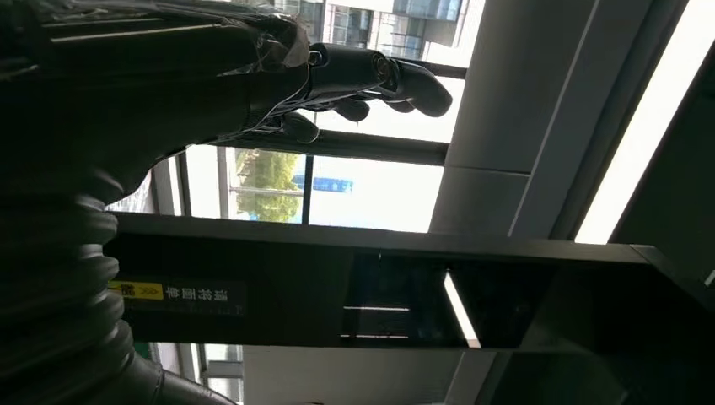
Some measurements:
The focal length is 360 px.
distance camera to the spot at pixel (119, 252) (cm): 34
